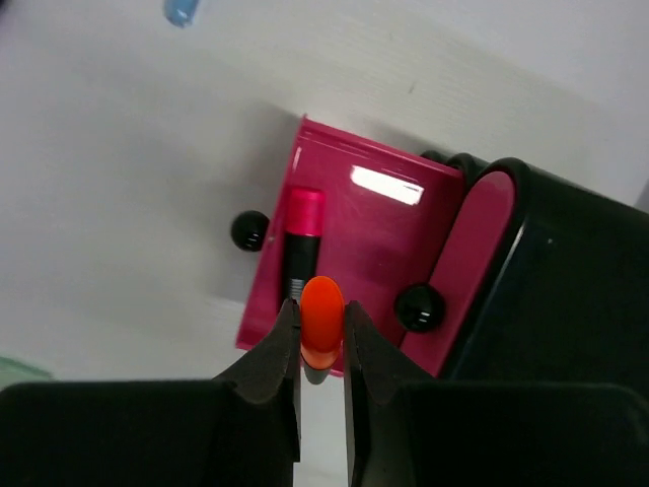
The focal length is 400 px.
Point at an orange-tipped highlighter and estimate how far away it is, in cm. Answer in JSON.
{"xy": [320, 303], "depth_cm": 12.8}
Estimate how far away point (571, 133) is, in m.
0.381
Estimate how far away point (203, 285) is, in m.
0.372
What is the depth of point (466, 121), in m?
0.365
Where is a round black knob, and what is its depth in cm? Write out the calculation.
Pixel: (248, 227)
Opposite edges: (242, 248), (254, 211)
Size in pixels = sqrt((254 - 242)^2 + (248 - 211)^2) = 39 px
Real size ≈ 2.7 cm
Depth = focal length * real size / size in pixels = 400 * 2.7 / 39 = 27.7 cm
